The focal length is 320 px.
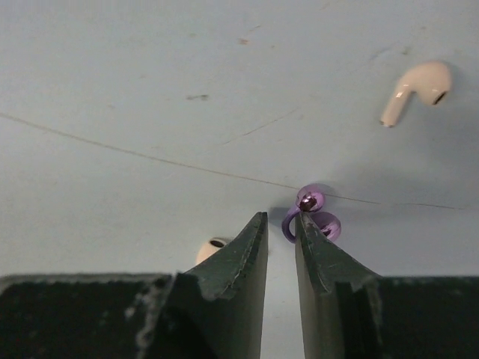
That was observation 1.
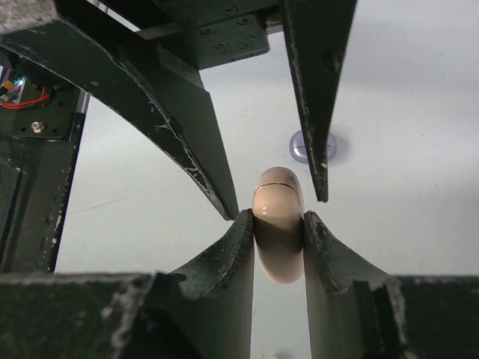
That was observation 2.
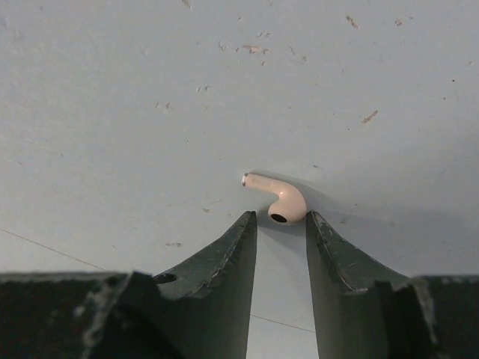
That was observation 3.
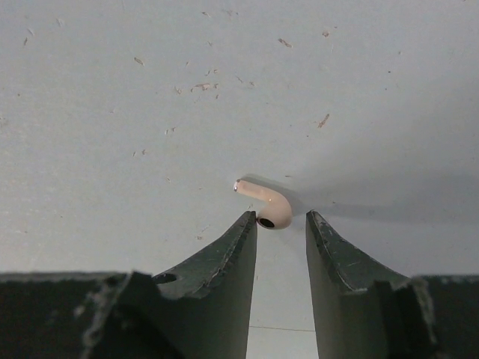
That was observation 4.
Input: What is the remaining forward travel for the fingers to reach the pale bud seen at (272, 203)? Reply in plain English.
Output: Roughly 0.3 in ahead of the tips.
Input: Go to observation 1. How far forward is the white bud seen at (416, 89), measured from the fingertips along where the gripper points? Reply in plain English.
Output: The white bud seen at (416, 89): 1.1 in.
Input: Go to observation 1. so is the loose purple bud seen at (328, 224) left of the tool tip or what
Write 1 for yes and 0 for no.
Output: 0
